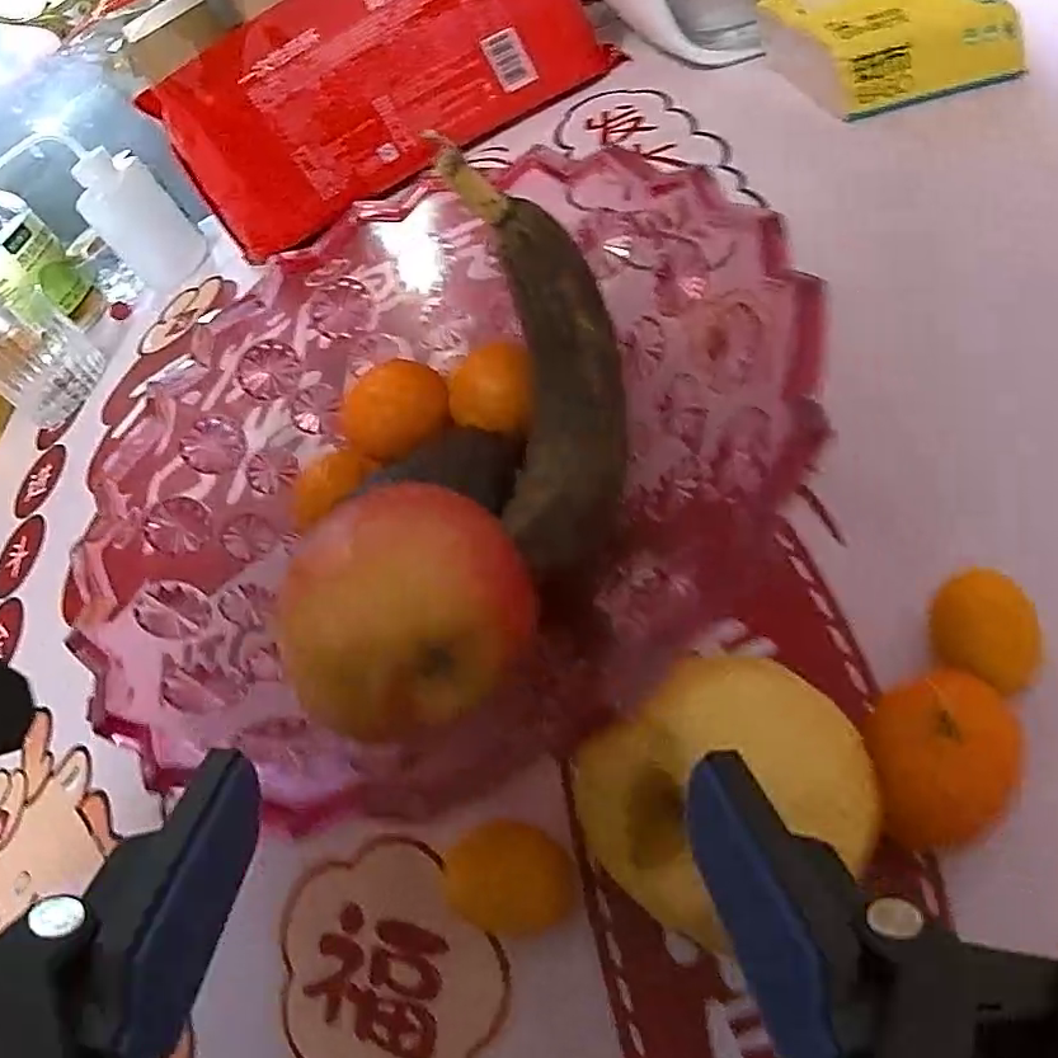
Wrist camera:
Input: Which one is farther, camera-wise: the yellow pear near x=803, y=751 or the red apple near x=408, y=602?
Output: the red apple
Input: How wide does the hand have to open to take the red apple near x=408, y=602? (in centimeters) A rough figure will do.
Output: 6 centimeters
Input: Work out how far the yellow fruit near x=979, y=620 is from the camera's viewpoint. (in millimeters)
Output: 168 millimeters
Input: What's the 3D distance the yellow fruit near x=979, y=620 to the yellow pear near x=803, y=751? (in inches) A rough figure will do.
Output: 3 inches
